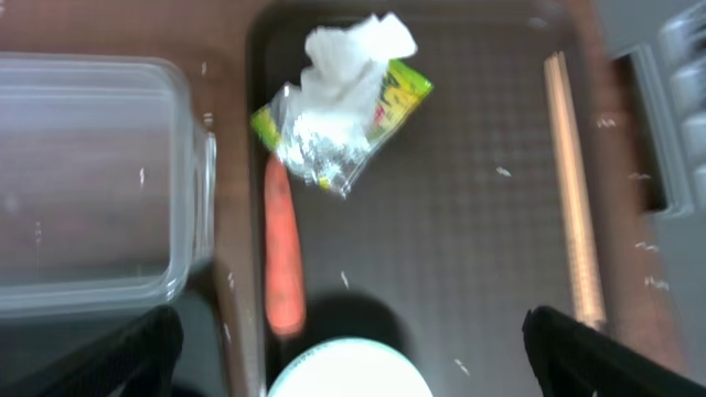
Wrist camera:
**Question:** Vector, fingertips to the crumpled wrapper, camera axes x right, y down, z forward, millimetres.
**Answer:** (-9, -94, 185)

**Question:** To reach the blue-rimmed cup, what x, y, z offset in millimetres should be added to the fingertip position? Axes are the camera's: x right, y down, z forward.
**Answer:** (-5, 91, 159)

**Question:** Determine where the orange carrot lies with respect to the gripper's fingertips, reporting x, y, z in millimetres with camera axes x right, y down, z forward.
**Answer:** (-55, 11, 171)

